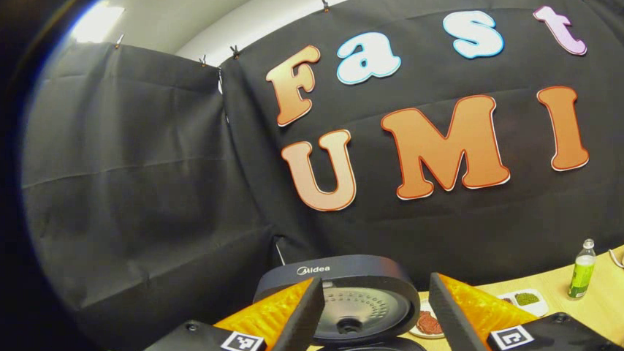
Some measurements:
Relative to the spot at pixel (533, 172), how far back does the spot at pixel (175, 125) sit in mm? 428 millimeters
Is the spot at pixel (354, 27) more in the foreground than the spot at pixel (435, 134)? No
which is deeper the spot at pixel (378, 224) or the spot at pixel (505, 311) The spot at pixel (378, 224)
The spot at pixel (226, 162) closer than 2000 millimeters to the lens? Yes
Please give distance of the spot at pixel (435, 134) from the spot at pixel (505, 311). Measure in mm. 649 millimeters
